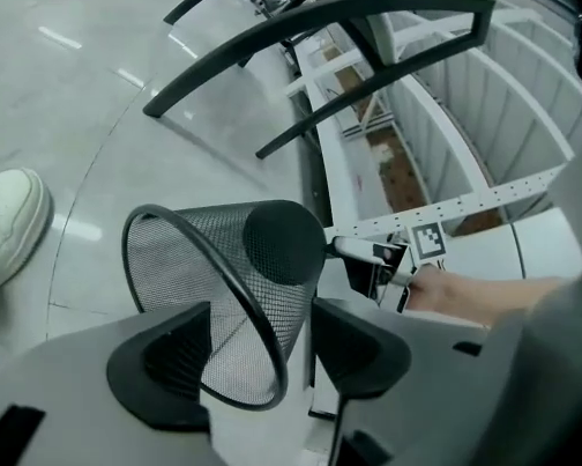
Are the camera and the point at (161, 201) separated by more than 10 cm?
yes
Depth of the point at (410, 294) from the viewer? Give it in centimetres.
26.1 cm
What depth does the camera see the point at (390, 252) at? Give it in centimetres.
27.0 cm
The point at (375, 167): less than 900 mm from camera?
no
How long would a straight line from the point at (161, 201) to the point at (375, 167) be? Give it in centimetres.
131.4 cm
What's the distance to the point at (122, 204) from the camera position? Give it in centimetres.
18.5 cm
